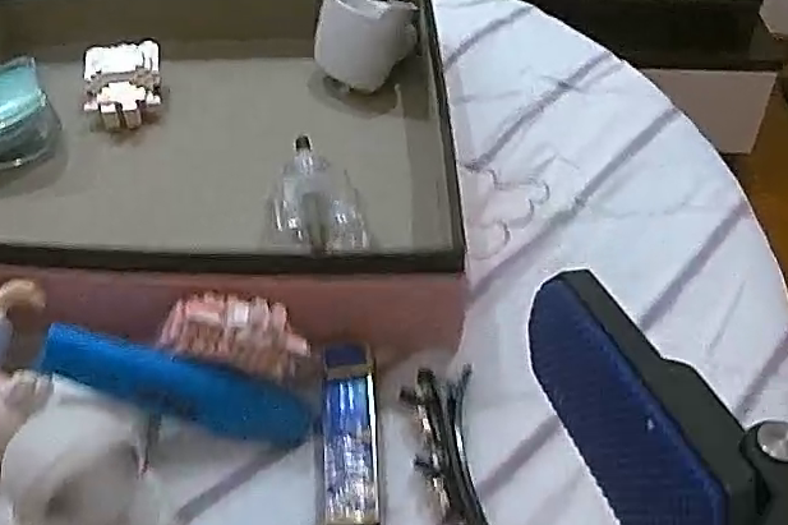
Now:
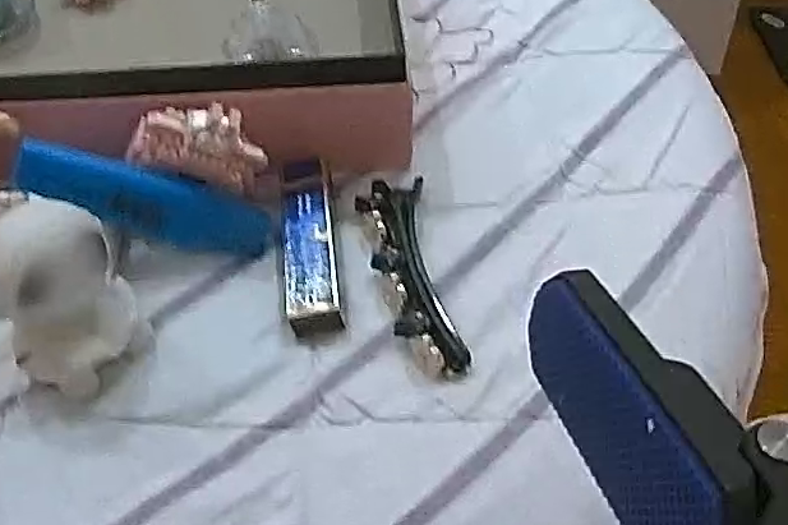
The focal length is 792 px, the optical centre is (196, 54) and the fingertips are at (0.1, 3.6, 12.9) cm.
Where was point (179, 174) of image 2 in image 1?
[216, 366]
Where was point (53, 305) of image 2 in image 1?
[82, 518]
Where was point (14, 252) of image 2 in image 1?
[43, 469]
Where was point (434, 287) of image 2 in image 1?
[478, 492]
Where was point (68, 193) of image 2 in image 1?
[96, 378]
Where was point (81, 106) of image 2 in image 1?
[112, 282]
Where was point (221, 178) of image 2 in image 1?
[261, 371]
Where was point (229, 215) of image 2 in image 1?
[267, 409]
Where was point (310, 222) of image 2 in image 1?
[352, 418]
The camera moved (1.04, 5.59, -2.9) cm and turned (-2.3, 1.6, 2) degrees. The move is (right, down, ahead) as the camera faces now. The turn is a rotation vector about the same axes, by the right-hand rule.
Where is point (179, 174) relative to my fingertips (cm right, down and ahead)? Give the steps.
In image 1: (216, 366)
Lens distortion: too large to triangulate
Depth ≈ 31.2 cm
Right of the camera = (x - centre x) × depth / focal length = (179 - 196) × 31.2 / 792 = -0.7 cm
Down from the camera = (y - centre y) × depth / focal length = (174 - 54) × 31.2 / 792 = 4.7 cm
Offset = (right, down, depth) - fingertips = (-0.7, 4.7, 31.2) - (0.1, 3.6, 12.9) = (-0.8, 1.1, 18.3) cm
Between the fingers? no
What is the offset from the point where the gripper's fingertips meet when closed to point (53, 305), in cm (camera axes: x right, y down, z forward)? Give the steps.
In image 1: (82, 518)
Lens distortion: too large to triangulate
Depth ≈ 25.1 cm
Right of the camera ≈ -4.8 cm
Down from the camera ≈ 8.4 cm
Offset = (right, down, depth) - fingertips = (-4.8, 8.4, 25.1) - (0.1, 3.6, 12.9) = (-4.9, 4.8, 12.2) cm
Between the fingers? no
